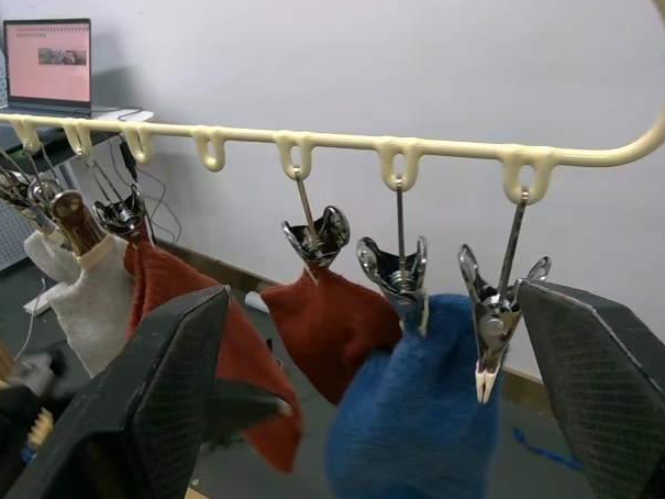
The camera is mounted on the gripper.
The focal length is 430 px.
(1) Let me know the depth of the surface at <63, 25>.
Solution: 41.2 inches.
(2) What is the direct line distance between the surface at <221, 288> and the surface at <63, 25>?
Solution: 49.9 inches.
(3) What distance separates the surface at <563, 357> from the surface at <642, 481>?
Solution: 1.0 inches.
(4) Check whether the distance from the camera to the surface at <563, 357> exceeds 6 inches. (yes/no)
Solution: No.
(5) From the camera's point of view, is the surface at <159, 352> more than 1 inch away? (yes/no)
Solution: Yes.
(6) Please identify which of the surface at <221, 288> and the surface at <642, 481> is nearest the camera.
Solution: The surface at <642, 481>.
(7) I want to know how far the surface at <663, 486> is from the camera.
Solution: 2.4 inches.
